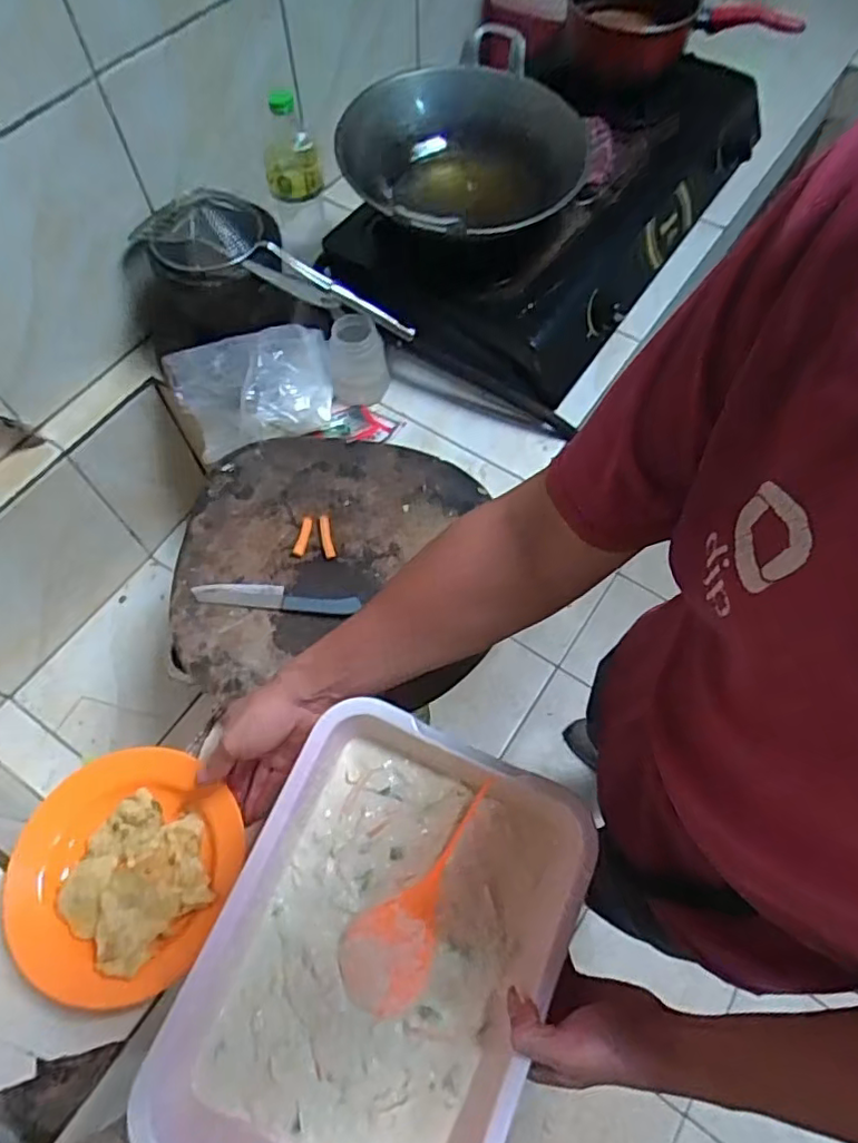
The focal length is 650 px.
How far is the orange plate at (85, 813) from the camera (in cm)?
60.2
